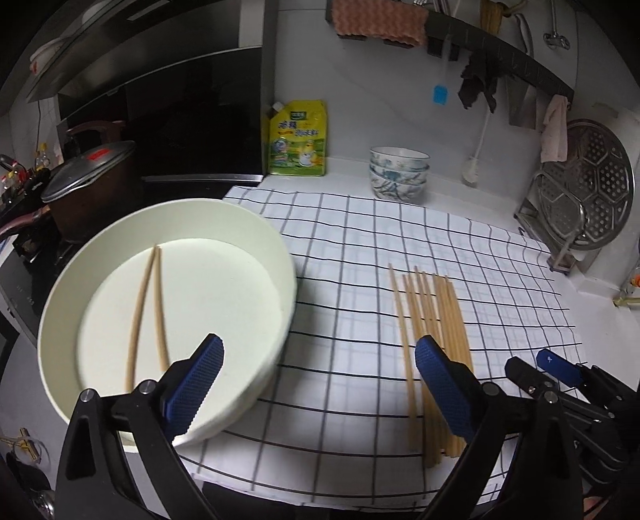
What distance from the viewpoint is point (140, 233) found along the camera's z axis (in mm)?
267

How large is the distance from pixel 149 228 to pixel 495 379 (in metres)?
0.476

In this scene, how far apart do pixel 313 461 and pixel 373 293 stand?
20.1 cm

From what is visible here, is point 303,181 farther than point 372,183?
Yes

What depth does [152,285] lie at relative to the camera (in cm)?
24.2

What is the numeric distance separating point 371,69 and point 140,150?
0.598m

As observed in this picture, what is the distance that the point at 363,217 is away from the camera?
400 millimetres

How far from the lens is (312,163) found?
50.9 centimetres

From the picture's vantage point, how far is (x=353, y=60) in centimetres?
36.8

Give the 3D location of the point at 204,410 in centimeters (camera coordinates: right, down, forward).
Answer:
(-9.4, 11.5, 15.8)

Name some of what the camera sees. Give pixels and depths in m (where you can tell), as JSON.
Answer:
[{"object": "lidded pot", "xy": [88, 176]}, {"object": "metal steamer rack", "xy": [583, 192]}, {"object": "cream round basin", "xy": [255, 248], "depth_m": 0.276}, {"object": "checked cloth", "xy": [359, 239], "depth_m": 0.365}, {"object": "yellow-green refill pouch", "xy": [297, 138], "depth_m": 0.485}]

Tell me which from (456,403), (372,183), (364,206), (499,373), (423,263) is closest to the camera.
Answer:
(456,403)

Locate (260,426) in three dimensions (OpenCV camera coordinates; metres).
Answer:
(-0.050, 0.135, 0.173)

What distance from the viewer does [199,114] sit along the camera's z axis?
405 mm

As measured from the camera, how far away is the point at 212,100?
383 millimetres

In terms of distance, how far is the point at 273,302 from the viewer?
244 millimetres

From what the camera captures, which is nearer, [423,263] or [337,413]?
[337,413]

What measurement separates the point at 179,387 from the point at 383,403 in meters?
0.187
